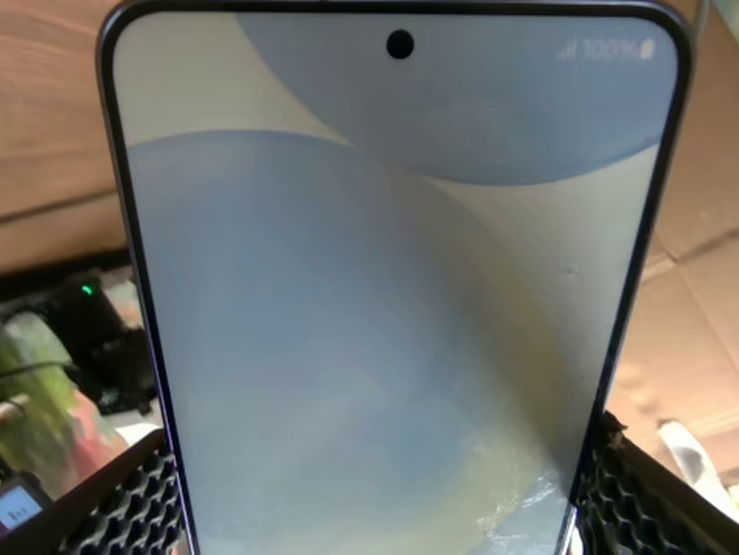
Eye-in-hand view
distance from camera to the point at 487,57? 6.3 cm
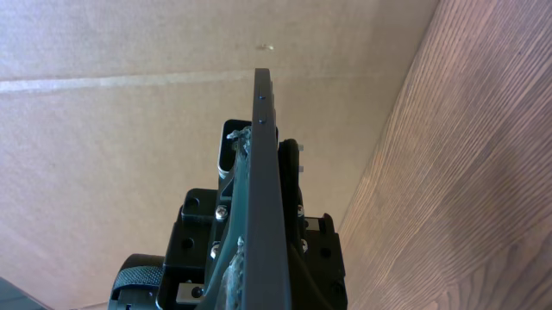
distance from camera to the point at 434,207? 41.9 cm
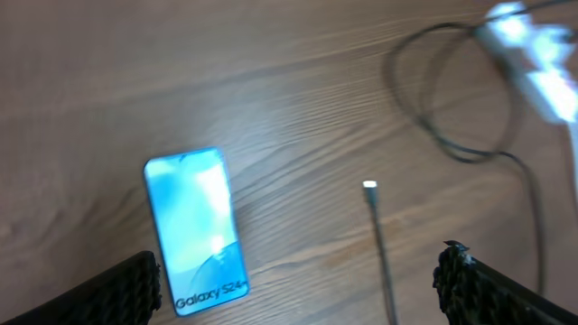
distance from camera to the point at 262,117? 33.3 cm
